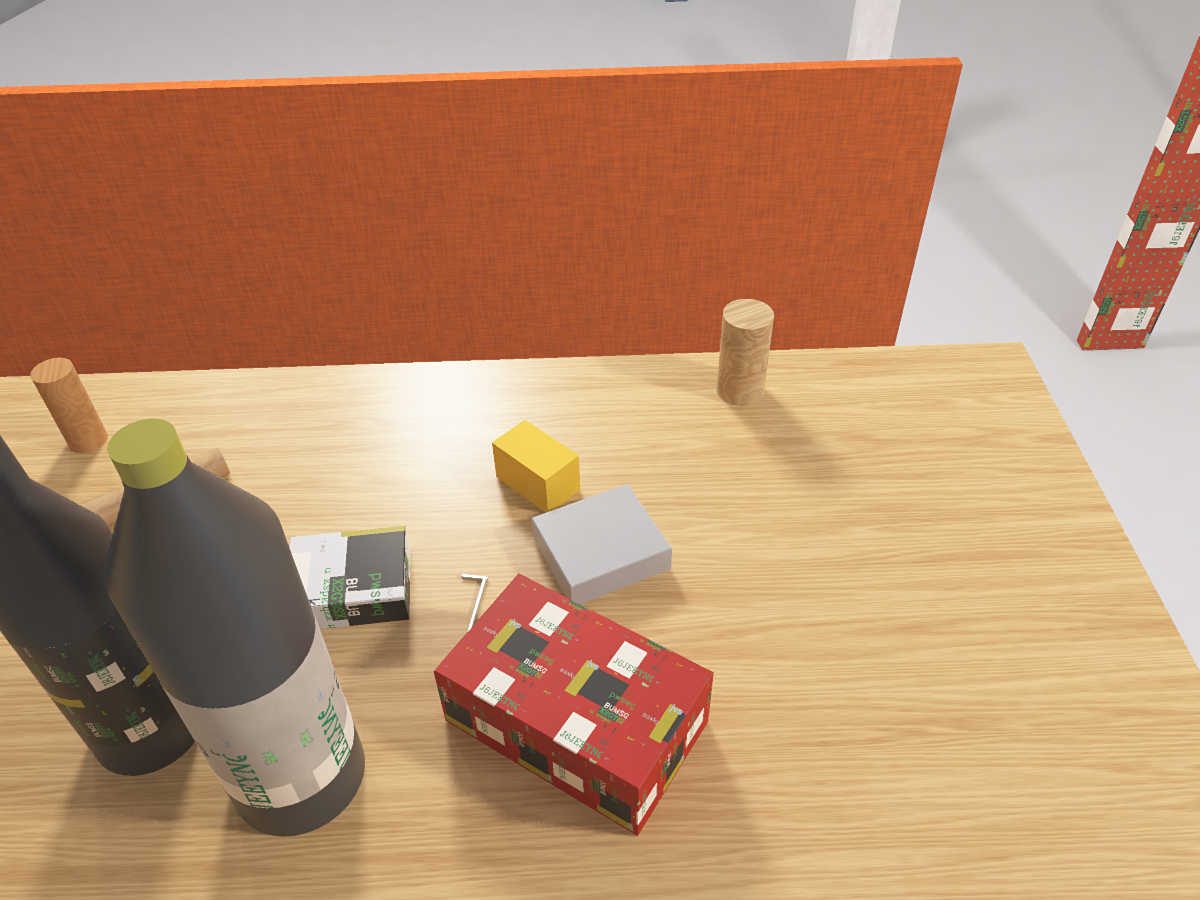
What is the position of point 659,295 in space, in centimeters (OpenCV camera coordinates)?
(8.1, -21.0, 135.1)

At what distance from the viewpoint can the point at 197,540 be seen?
0.468 metres

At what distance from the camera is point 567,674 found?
646mm

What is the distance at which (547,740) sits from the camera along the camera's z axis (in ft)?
2.027

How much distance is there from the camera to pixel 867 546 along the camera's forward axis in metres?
0.801

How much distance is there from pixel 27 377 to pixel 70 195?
0.356 m

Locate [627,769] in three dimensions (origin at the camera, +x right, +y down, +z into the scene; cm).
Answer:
(1.7, 19.3, 59.8)

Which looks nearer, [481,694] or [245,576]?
[245,576]

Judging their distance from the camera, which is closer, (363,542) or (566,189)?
(363,542)

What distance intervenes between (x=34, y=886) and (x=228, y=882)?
0.121m

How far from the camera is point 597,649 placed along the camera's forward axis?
2.163 ft

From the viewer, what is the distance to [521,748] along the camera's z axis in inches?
25.55

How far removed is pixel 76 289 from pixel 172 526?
101.5 centimetres

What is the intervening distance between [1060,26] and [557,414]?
350.0 cm

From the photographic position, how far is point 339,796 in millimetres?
638

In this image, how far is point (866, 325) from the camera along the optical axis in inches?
55.06

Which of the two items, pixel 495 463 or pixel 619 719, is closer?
pixel 619 719
